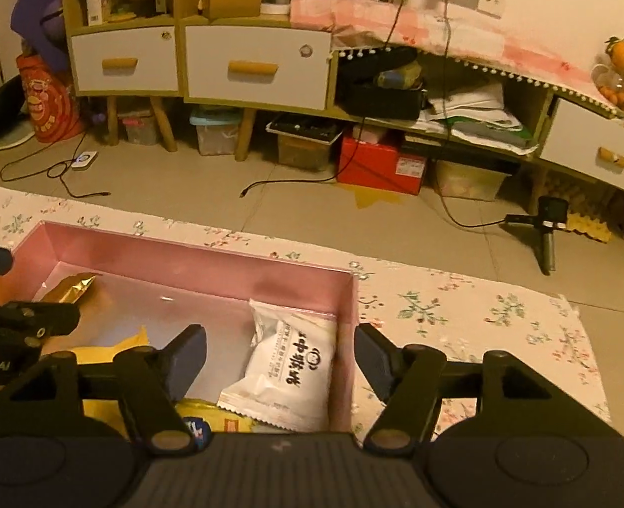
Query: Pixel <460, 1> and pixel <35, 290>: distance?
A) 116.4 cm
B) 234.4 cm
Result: A
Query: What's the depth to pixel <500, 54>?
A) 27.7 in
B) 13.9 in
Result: A
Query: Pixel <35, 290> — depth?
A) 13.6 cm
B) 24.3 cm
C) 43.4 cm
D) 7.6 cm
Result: B
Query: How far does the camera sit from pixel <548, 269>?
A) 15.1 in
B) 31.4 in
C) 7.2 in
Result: B
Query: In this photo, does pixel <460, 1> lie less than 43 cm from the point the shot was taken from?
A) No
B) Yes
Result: A
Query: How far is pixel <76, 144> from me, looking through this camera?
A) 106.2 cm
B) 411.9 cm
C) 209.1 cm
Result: A
